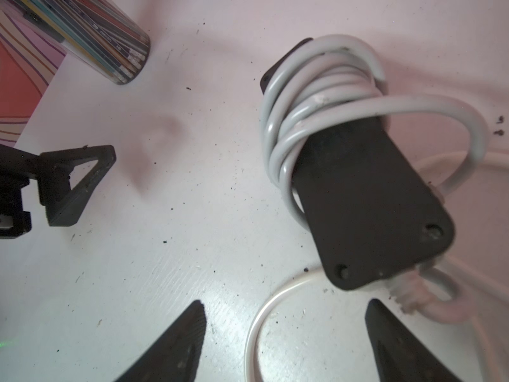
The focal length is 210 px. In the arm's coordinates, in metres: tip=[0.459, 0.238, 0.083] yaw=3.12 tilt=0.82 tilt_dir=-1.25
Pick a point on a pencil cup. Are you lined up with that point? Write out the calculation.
Pencil cup: pixel (89, 27)
Going straight down, the gripper lands at: (316, 292)
Gap right in the picture ≈ -0.248 m
Gap up in the picture ≈ 0.266 m
Picture right, in the arm's axes = (cos(yaw), sin(yaw)) = (cos(3.12), sin(3.12)) = (-1.000, 0.022)
Picture up, in the arm's axes = (-sin(yaw), cos(yaw)) = (-0.022, -1.000)
Move = gap right * picture right + gap up * picture up = -0.248 * (-1.000, 0.022) + 0.266 * (-0.022, -1.000) = (0.242, -0.271) m
Goal = tip + move = (0.459, 0.238) + (0.242, -0.271) = (0.701, -0.033) m
Length of the move = sqrt(0.242^2 + (-0.271)^2) = 0.363 m
Lined up (within 0.02 m)? 0.363 >= 0.02, so no
